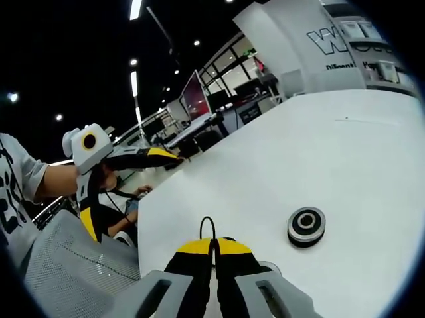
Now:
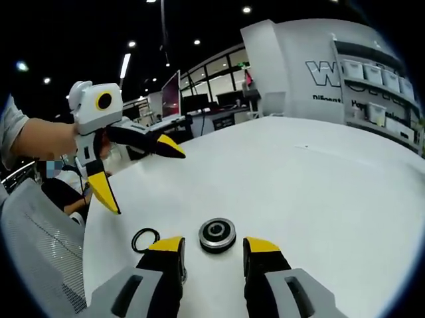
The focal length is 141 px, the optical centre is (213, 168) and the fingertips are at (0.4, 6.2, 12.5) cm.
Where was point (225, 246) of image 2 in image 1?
[317, 238]
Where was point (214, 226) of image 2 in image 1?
[303, 217]
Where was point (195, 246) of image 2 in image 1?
[283, 242]
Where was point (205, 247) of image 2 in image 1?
[295, 242]
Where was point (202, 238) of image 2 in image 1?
[293, 232]
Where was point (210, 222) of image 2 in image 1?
[298, 213]
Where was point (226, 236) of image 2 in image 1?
[318, 227]
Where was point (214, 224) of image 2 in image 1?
[303, 214]
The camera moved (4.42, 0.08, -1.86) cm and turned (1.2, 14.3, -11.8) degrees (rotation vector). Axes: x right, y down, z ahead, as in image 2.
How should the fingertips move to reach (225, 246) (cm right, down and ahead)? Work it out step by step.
Match in image 1: (317, 238)
Lens distortion: too large to triangulate
Depth: about 13.2 cm
Right of the camera: about 1.3 cm
Down from the camera: about 8.2 cm
Offset = (right, down, depth) - fingertips = (1.3, 8.2, 13.2) - (0.4, 6.2, 12.5) = (0.9, 2.0, 0.7) cm
Would the fingertips close on that exact spot? no
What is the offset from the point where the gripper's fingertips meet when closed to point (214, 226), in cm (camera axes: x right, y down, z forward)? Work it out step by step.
Match in image 1: (303, 217)
Lens distortion: too large to triangulate
Depth: about 15.1 cm
Right of the camera: about 0.0 cm
Down from the camera: about 6.5 cm
Offset = (right, down, depth) - fingertips = (0.0, 6.5, 15.1) - (0.4, 6.2, 12.5) = (-0.4, 0.3, 2.6) cm
Would the fingertips close on that exact spot? no
